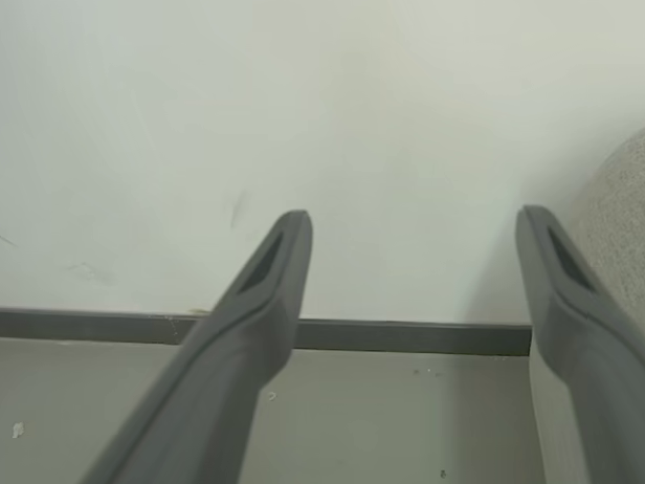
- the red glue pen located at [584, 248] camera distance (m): Not in view.
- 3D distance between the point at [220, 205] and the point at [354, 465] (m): 0.258
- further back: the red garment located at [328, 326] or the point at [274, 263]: No red garment visible.
